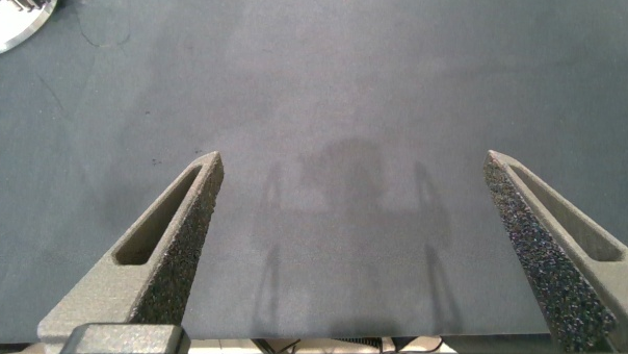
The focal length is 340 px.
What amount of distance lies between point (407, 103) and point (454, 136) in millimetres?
44

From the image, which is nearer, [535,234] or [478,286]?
[535,234]

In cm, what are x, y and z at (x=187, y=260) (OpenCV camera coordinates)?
(-3.4, 2.3, 9.2)

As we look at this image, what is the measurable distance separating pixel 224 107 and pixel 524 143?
0.23 meters

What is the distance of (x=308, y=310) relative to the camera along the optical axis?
207mm

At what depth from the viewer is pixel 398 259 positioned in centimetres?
21.5

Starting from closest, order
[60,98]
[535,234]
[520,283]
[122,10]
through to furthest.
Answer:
[535,234] → [520,283] → [60,98] → [122,10]

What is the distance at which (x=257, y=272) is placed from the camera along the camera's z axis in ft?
0.71

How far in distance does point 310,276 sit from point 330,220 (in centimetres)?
3.9

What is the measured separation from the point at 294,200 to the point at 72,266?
0.15 meters

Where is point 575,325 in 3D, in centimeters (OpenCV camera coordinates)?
(6.0, 3.4, 7.6)

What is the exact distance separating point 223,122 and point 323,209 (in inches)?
4.12

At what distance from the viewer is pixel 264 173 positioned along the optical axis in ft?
0.80

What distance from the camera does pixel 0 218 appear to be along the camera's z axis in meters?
0.24

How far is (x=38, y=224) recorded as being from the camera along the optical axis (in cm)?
24.0

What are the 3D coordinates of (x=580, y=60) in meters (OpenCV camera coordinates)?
(0.214, -0.093, 0.263)

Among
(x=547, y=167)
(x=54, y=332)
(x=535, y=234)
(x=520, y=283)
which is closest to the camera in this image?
(x=54, y=332)

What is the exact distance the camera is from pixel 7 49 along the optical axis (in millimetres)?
304

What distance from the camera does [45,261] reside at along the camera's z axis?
23.0cm

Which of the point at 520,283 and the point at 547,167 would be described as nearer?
the point at 520,283

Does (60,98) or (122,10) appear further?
(122,10)

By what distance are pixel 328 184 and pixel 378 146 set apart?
47mm

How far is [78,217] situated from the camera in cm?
24.0
